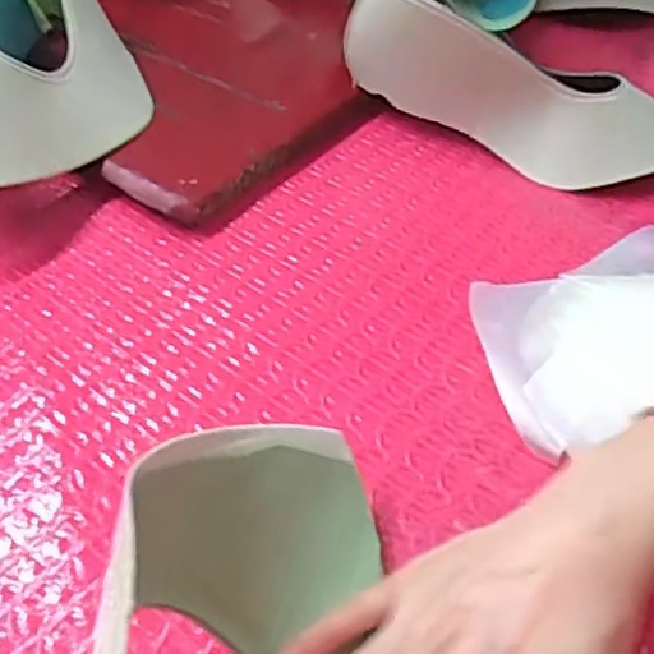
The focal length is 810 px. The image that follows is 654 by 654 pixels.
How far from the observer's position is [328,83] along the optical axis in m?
0.569

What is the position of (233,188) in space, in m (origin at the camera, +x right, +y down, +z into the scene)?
(-0.057, -0.083, 0.486)

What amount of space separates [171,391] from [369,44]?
290mm

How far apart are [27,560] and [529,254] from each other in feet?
1.024

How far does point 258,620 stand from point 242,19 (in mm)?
496

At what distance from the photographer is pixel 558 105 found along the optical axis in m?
0.523

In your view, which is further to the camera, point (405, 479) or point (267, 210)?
point (267, 210)

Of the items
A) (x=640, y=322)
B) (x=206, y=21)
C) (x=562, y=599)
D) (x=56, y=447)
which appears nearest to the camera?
(x=562, y=599)

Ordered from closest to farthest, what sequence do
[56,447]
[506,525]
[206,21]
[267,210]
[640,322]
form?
[506,525] → [56,447] → [640,322] → [267,210] → [206,21]

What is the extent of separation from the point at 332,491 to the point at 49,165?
0.834 ft

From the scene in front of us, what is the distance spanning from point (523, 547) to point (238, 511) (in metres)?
0.102

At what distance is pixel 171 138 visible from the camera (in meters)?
0.540

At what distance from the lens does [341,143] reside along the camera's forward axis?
0.549 metres

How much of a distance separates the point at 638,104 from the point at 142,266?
0.331 m

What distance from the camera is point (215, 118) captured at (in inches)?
21.42

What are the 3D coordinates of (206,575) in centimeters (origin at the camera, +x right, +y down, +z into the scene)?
(-4.2, 8.6, 27.9)

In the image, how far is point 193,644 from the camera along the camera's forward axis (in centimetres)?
29.3

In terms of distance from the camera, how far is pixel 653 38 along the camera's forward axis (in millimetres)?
696

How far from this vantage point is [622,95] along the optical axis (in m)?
0.522

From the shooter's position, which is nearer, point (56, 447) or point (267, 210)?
point (56, 447)

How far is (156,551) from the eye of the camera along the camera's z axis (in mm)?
269

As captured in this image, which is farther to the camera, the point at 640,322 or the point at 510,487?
the point at 640,322

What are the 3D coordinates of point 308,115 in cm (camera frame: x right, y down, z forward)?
(-1.3, -14.3, 55.2)
